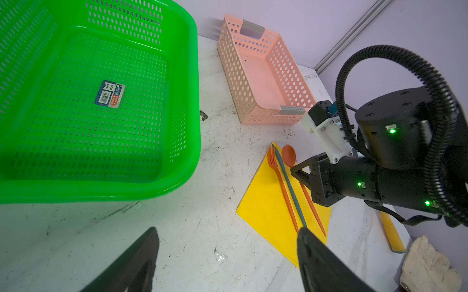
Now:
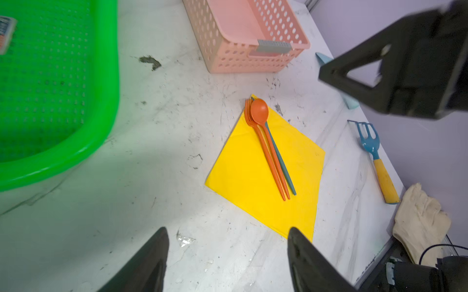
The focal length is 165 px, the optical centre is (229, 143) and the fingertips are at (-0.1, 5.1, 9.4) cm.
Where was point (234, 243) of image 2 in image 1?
[257, 265]
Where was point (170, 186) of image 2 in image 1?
[211, 210]
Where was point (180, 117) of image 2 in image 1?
[220, 156]
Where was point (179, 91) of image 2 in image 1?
[219, 137]
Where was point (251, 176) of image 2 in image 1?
[271, 210]
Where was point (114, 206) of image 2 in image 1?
[173, 221]
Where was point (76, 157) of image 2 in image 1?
[174, 187]
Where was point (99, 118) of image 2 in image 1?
[190, 160]
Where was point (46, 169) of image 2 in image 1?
[158, 193]
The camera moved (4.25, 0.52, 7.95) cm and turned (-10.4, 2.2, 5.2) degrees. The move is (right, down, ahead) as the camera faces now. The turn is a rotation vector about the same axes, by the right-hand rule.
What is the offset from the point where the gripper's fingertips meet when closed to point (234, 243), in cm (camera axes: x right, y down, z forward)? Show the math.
Match in image 1: (257, 265)
Lens distortion: small
Corrected for the turn = (257, 265) rotated by (10.4, -2.2, -5.2) degrees = (256, 221)
Shift in x = 256 − 234 = 22 px
Pixels from centre = 256 − 229 = 27 px
Depth = (focal length × move right − pixels from centre × move ahead) / shift = (165 × 4.25 − 27 × 7.95) / 22 = (701.25 − 214.65) / 22 = 486.6 / 22 = 22.1 cm
Right of the camera ≈ 0.6 cm
Down from the camera ≈ 12.5 cm
From the fingertips = (right, down, depth) − fingertips = (0.6, 12.5, 22.1) − (-0.1, 5.1, 9.4) = (0.7, 7.4, 12.7) cm
Between the fingers? no
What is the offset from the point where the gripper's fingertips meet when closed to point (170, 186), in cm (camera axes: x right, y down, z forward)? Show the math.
Match in image 1: (211, 210)
Lens distortion: small
Corrected for the turn = (211, 210) rotated by (10.4, -2.2, -5.2) degrees = (210, 179)
Shift in x = 210 − 170 = 40 px
Pixels from centre = 210 − 229 = -19 px
Depth = (focal length × move right − pixels from centre × move ahead) / shift = (165 × 4.25 − (-19) × 7.95) / 40 = (701.25 − (-151.05)) / 40 = 852.3 / 40 = 21.3 cm
Right of the camera ≈ -7.6 cm
Down from the camera ≈ 5.1 cm
From the fingertips = (right, down, depth) − fingertips = (-7.6, 5.1, 21.3) − (-0.1, 5.1, 9.4) = (-7.5, 0.0, 11.9) cm
Between the fingers? no
